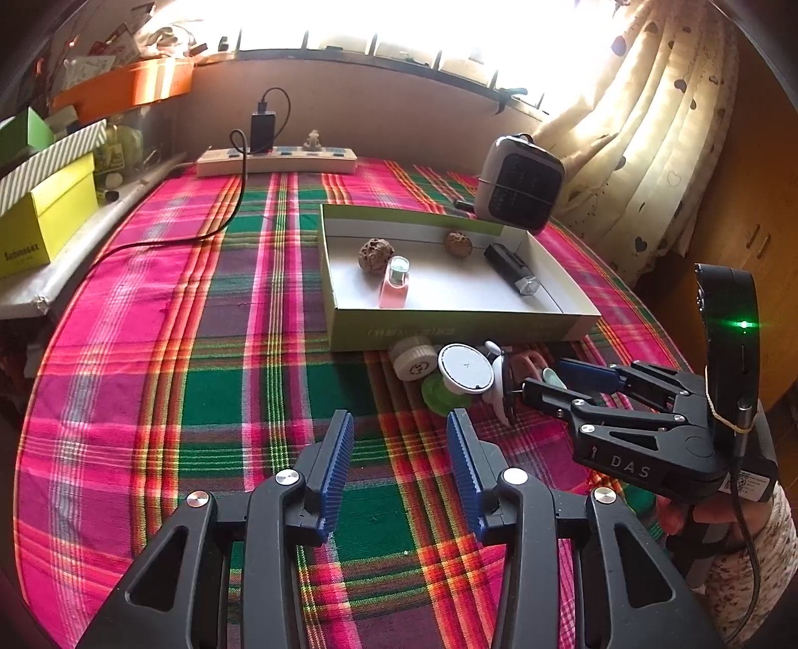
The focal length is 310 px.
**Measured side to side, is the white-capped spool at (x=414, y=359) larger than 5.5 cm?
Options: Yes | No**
No

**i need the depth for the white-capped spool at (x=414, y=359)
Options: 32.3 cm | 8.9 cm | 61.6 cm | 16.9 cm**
16.9 cm

